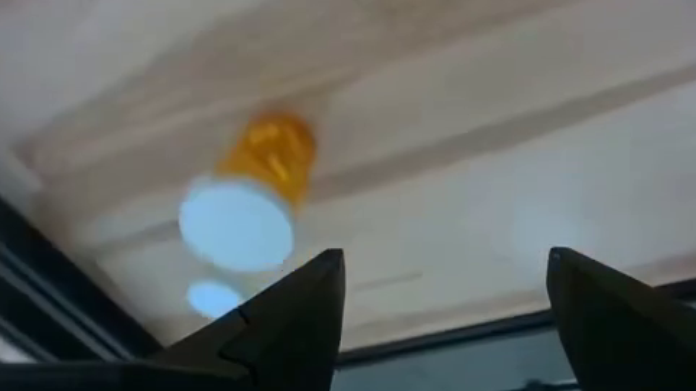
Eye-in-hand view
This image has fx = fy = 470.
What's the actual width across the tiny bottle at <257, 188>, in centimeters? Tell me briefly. 3.8 centimetres
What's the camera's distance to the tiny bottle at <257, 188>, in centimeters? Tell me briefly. 17.7 centimetres, roughly.
